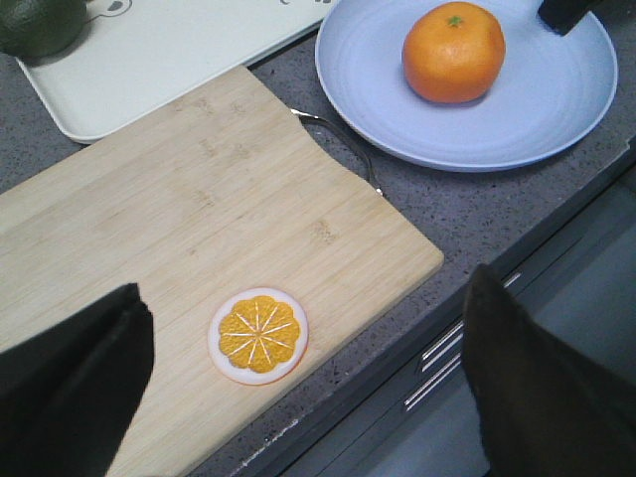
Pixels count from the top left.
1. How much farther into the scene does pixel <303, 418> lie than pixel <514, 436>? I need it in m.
~0.185 m.
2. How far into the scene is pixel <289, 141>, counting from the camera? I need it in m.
~0.364 m.
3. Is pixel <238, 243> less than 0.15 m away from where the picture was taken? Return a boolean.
False
